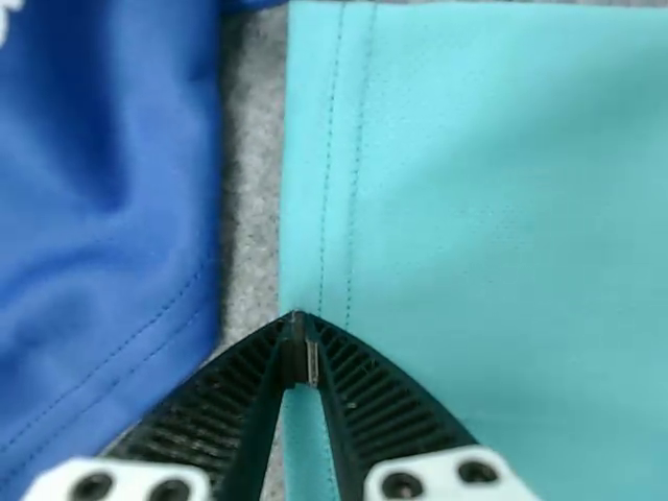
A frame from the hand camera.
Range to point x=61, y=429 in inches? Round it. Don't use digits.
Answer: five inches
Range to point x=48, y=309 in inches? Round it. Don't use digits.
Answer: four inches
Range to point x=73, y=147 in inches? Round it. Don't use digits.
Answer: four inches
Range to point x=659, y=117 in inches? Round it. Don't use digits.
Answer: four inches
